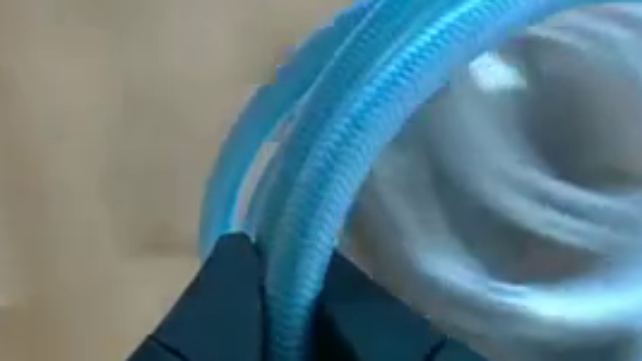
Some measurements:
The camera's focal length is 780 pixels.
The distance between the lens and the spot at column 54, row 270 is 0.244 m.
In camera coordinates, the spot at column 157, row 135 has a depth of 0.268 m.
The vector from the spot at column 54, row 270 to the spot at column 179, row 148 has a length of 0.060 m.
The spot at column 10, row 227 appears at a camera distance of 0.237 m.
